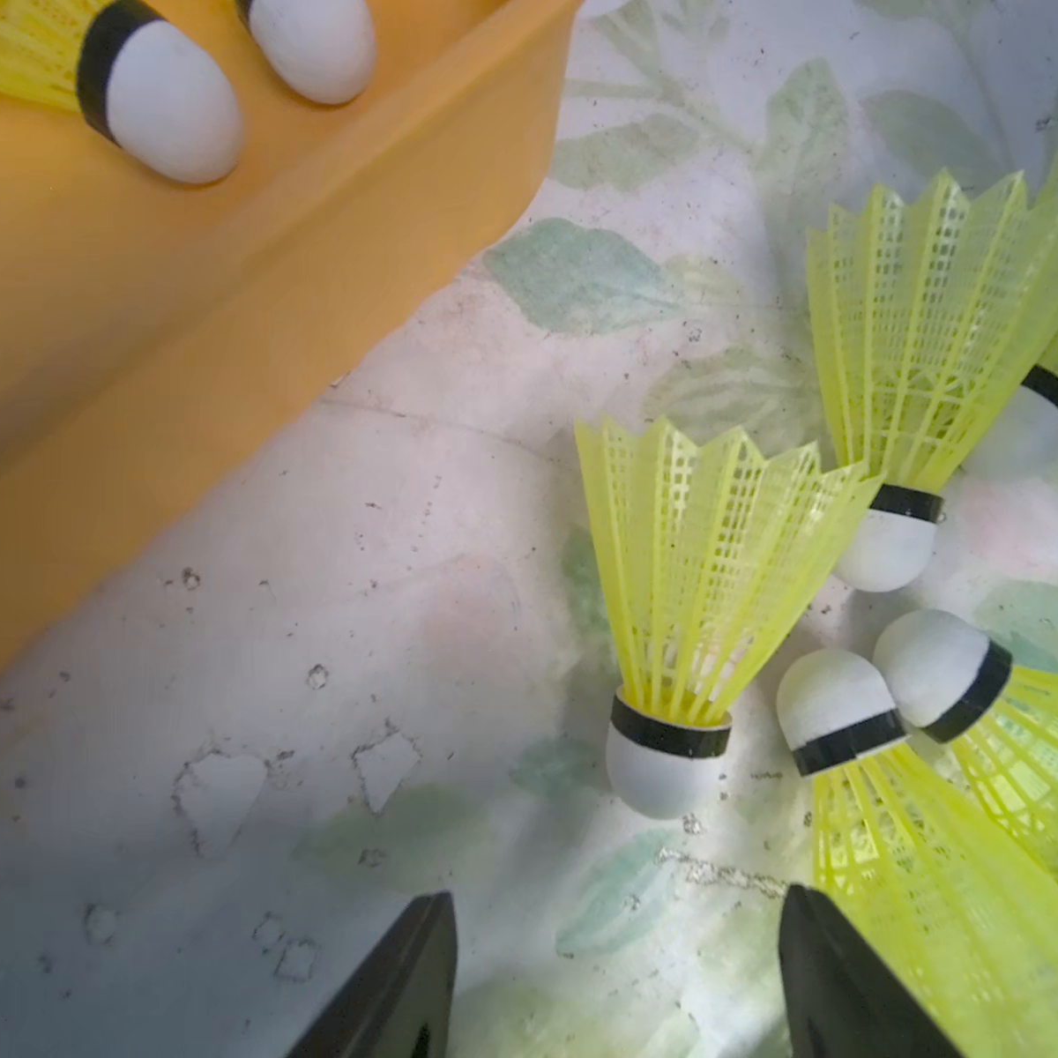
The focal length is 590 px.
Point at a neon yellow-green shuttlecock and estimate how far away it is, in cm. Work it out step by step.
Position in the image: (944, 284)
Opposite edges: (810, 300), (998, 410)
Size in the image = √((998 - 810)² + (410 - 300)²) = 218 px
Real size ≈ 5.0 cm
Distance from the camera = focal length × real size / size in the image = 590 × 5.0 / 218 = 13.5 cm
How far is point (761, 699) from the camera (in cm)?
15.0
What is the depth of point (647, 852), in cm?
14.2
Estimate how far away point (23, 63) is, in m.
0.12
